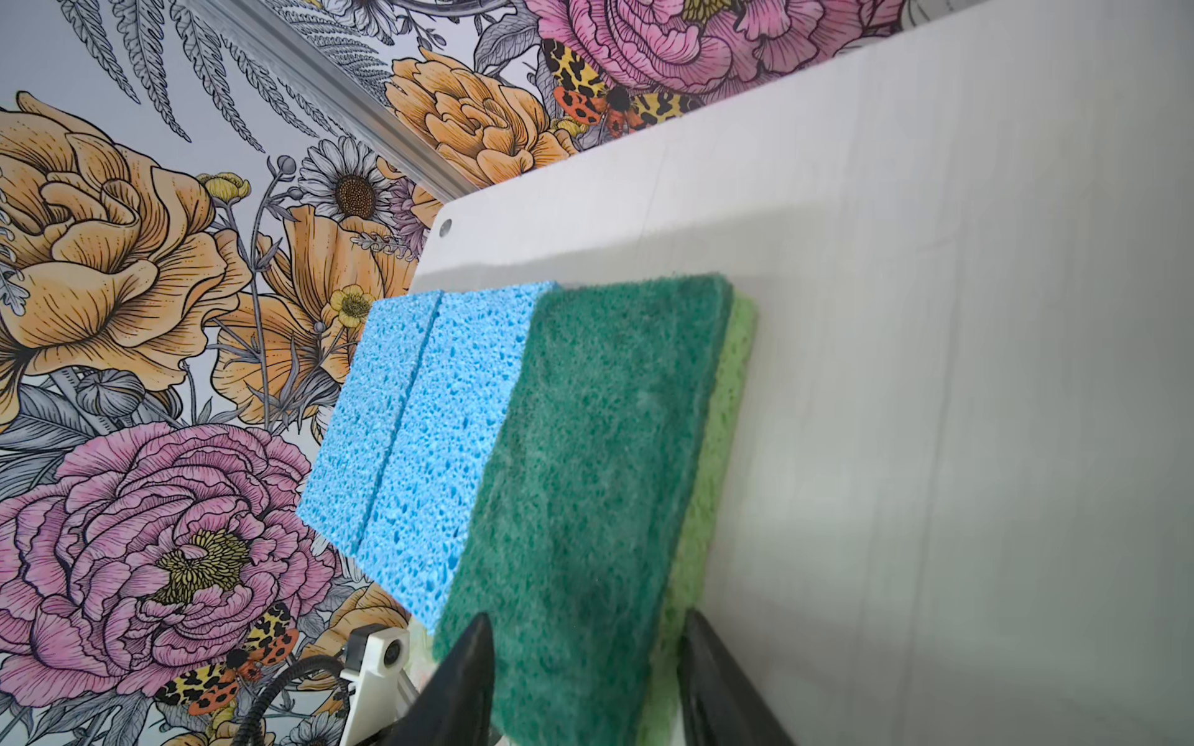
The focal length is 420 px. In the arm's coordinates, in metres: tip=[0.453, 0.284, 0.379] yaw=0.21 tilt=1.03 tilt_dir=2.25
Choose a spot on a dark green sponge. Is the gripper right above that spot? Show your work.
Dark green sponge: pixel (591, 472)
Going straight down, the gripper lands at: (593, 627)
Gap right in the image ≈ -0.001 m
Gap up in the image ≈ 0.034 m
Image right, in the arm's axes = (cos(yaw), sin(yaw)) = (cos(0.21), sin(0.21)) = (0.978, 0.208)
Image up, in the arm's axes = (-sin(yaw), cos(yaw)) = (-0.208, 0.978)
Move = gap right × image right + gap up × image up = -0.001 × (0.978, 0.208) + 0.034 × (-0.208, 0.978) = (-0.008, 0.033) m
New position = tip + move = (0.453, 0.284) + (-0.008, 0.033) = (0.445, 0.317) m
Length of the move = √((-0.008)² + 0.033²) = 0.034 m
Lined up (within 0.02 m)? 0.034 ≥ 0.02, so no
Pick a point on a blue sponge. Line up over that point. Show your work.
Blue sponge: pixel (342, 485)
Going straight down, the gripper lands at: (593, 627)
Gap right in the image ≈ -0.153 m
Gap up in the image ≈ 0.048 m
Image right, in the arm's axes = (cos(yaw), sin(yaw)) = (cos(0.21), sin(0.21)) = (0.978, 0.208)
Image up, in the arm's axes = (-sin(yaw), cos(yaw)) = (-0.208, 0.978)
Move = gap right × image right + gap up × image up = -0.153 × (0.978, 0.208) + 0.048 × (-0.208, 0.978) = (-0.160, 0.015) m
New position = tip + move = (0.453, 0.284) + (-0.160, 0.015) = (0.293, 0.299) m
Length of the move = √((-0.160)² + 0.015²) = 0.161 m
Lined up before moving (within 0.02 m)? 0.161 ≥ 0.02, so no
